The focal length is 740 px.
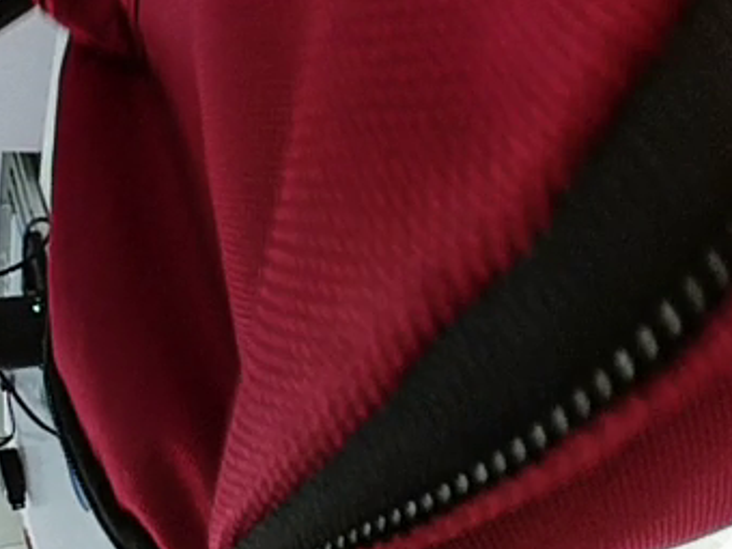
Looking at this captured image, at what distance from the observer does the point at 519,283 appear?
0.066 m

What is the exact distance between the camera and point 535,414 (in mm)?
65

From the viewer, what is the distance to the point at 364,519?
0.231 ft

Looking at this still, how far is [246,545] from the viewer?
0.252ft

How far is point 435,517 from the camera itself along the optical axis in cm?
6.9

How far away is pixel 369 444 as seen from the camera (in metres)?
0.070

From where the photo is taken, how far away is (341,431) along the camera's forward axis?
72 millimetres

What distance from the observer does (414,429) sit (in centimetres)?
6.9

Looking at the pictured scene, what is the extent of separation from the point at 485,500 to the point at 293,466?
0.064 ft

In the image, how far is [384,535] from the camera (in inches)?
2.77

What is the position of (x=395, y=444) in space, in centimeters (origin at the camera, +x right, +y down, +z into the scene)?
(0.3, 1.6, 6.9)

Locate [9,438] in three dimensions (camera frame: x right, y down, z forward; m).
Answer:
(-0.465, 0.226, 0.891)

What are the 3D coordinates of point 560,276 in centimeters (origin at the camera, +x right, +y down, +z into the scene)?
(1.7, 0.0, 6.4)

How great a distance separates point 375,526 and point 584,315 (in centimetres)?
2.8
